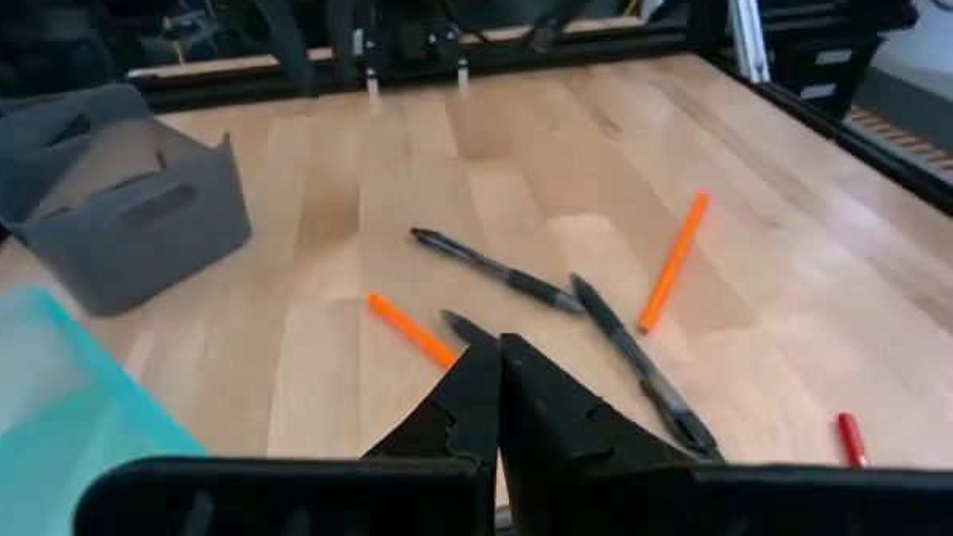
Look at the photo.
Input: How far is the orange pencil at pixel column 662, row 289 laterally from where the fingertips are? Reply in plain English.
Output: Measured sideways from the fingers, the position of the orange pencil at pixel column 662, row 289 is 12.1cm to the right.
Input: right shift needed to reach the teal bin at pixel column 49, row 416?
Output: No
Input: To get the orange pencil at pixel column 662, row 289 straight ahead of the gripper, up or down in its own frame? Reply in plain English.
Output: In the tool frame, the vertical direction toward the orange pencil at pixel column 662, row 289 is down.
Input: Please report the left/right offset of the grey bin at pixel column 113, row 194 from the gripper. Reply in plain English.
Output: I need to move sideways to line up with the grey bin at pixel column 113, row 194, and the move is 20.9cm to the left.
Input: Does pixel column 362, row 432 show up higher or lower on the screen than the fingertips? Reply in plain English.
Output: Pixel column 362, row 432 is lower in the frame.
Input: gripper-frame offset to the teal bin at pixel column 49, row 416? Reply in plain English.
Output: The hand-frame displacement from the fingertips to the teal bin at pixel column 49, row 416 is 23.3cm to the left, 11.8cm down and 14.0cm forward.
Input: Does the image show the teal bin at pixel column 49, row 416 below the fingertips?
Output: Yes.
